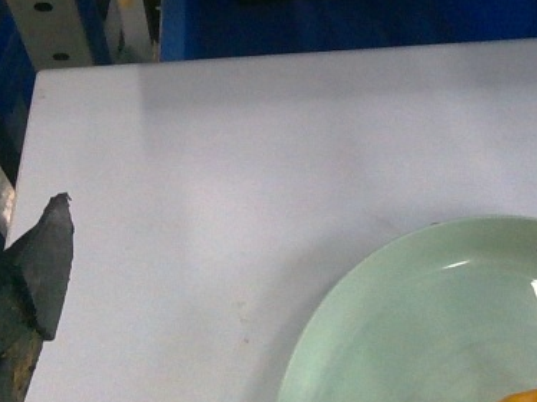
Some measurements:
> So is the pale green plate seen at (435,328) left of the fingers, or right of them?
Should be right.
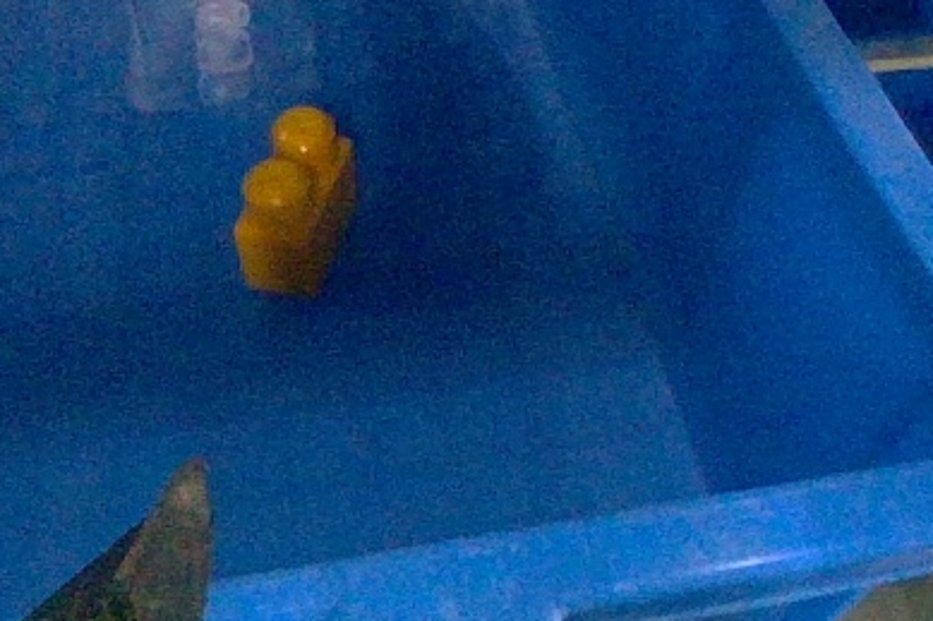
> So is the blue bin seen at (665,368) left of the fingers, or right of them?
Should be right.
